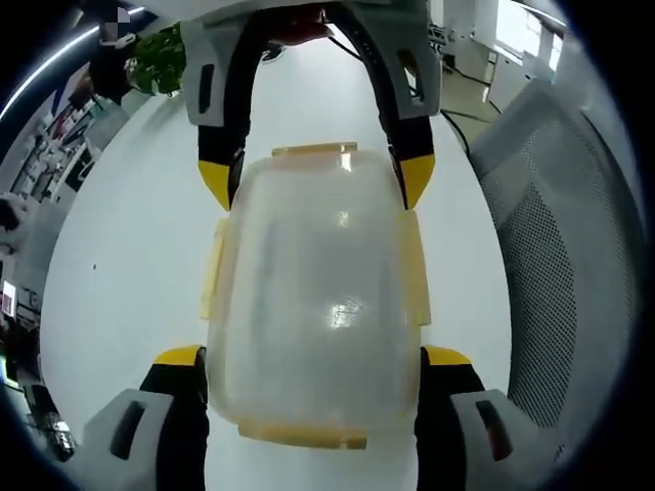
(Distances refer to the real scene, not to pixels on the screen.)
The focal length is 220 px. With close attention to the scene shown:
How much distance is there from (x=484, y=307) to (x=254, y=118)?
40.4cm

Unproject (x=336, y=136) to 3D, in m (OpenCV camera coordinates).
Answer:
(0.017, -0.143, 0.252)

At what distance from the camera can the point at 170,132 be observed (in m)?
0.359

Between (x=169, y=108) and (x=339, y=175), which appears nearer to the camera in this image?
(x=339, y=175)

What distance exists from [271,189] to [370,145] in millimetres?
138

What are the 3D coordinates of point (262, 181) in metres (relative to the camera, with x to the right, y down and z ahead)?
(-0.054, -0.060, 0.185)

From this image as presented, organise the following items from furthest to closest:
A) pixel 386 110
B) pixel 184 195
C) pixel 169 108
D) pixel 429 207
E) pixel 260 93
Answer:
pixel 169 108 > pixel 260 93 > pixel 184 195 > pixel 429 207 > pixel 386 110

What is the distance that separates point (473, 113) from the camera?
154.0cm

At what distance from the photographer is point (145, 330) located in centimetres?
17.5

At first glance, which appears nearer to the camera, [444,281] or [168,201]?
[444,281]

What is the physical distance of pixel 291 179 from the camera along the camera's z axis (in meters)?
0.184

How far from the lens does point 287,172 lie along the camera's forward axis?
0.186 meters

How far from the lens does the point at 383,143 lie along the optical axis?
0.238 m

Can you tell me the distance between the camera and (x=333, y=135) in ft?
0.831

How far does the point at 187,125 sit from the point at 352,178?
0.418 metres

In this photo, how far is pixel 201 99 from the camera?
0.251ft

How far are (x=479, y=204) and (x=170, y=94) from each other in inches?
36.68
